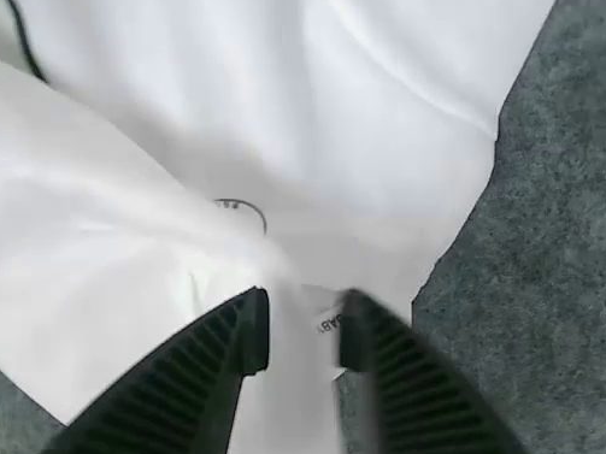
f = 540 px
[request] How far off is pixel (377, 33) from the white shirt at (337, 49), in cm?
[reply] 1.4 centimetres
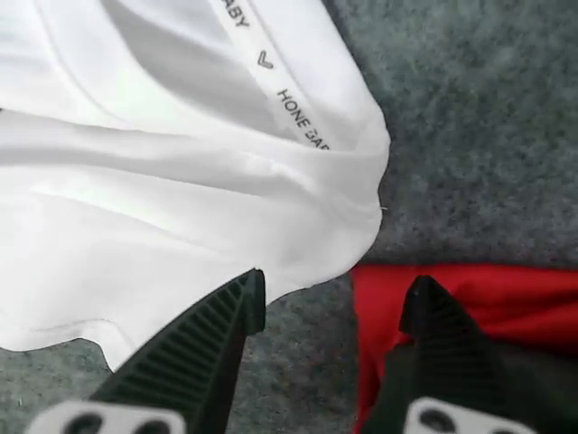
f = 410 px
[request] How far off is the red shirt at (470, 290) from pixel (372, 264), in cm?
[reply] 3.6 centimetres
